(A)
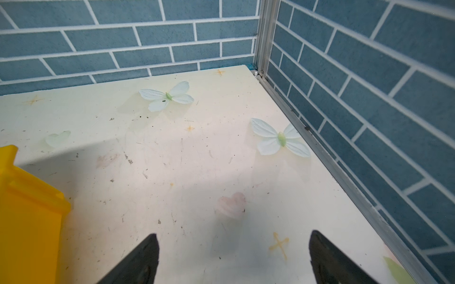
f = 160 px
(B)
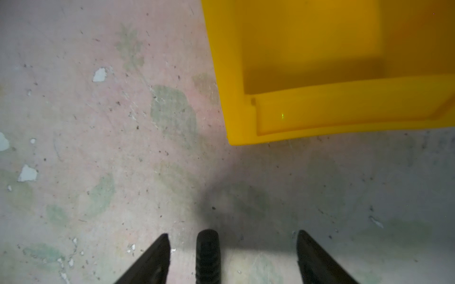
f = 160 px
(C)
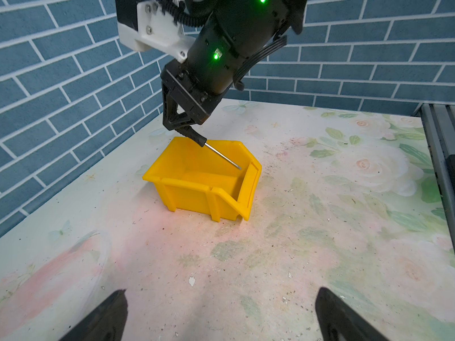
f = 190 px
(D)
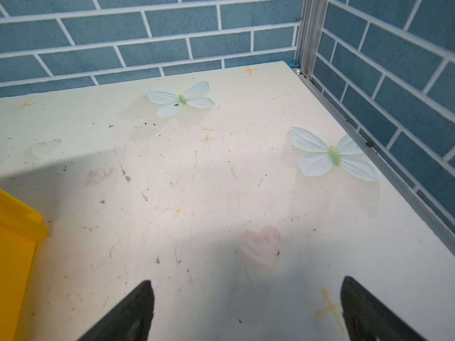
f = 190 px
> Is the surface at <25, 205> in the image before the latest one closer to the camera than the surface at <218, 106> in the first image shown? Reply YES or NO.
NO
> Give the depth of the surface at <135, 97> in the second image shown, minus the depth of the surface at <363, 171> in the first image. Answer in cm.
-13.8
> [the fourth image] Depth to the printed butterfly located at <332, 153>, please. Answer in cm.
22.9
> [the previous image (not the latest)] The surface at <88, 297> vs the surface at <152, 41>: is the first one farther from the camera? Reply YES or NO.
YES
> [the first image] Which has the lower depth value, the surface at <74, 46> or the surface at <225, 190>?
surface at <225, 190>
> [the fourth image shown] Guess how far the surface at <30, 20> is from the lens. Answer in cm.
31.9
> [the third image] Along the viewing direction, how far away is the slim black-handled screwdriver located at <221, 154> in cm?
34.4
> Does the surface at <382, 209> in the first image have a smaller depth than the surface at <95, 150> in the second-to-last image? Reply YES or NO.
YES
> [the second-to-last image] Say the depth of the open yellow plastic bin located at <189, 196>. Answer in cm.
30.0
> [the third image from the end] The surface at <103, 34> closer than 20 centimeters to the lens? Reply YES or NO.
YES
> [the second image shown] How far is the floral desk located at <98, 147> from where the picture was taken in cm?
12.3
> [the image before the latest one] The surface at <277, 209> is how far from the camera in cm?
33.1
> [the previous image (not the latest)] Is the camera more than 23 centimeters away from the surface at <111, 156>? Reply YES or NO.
YES
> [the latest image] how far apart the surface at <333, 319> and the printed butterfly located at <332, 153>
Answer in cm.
16.5
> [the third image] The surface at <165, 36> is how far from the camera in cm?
21.8
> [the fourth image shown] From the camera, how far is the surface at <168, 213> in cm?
19.4
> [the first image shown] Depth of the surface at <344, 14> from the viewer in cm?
23.2
